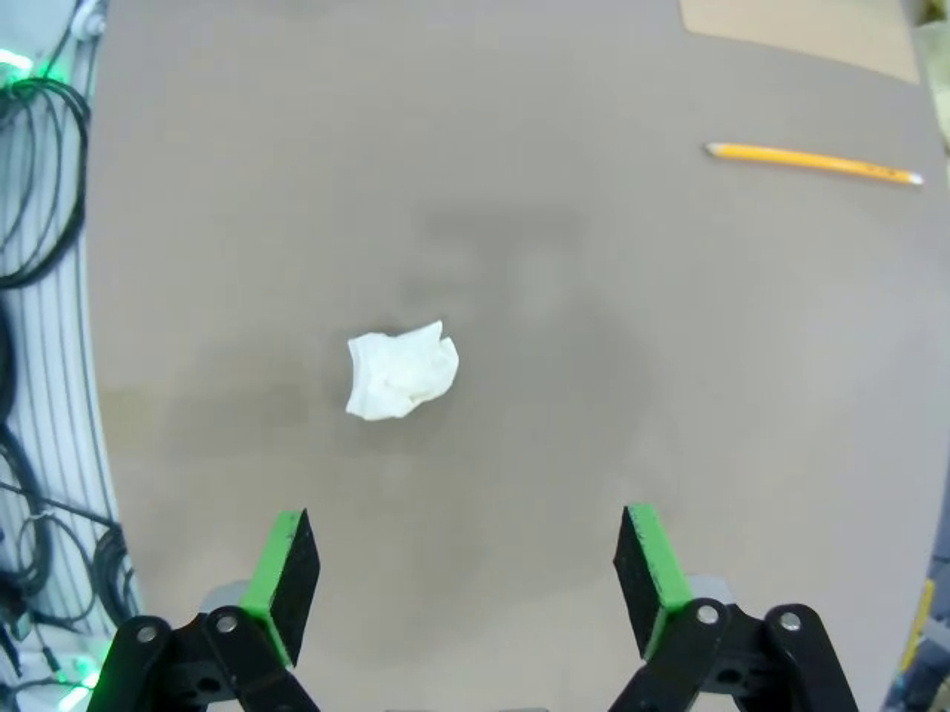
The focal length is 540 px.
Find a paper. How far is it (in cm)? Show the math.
Location: (401, 371)
Opposite edges: (353, 380), (457, 363)
Apparent span = sqrt((457 - 353)^2 + (380 - 363)^2) = 105 px
Physical span ≈ 5.1 cm
Depth = focal length * physical span / apparent span = 540 * 5.1 / 105 = 26.2 cm
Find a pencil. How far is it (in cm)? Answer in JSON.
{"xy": [739, 152], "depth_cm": 26.4}
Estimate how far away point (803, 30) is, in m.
0.256
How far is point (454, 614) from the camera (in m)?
0.299
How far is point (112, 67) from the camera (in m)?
0.252
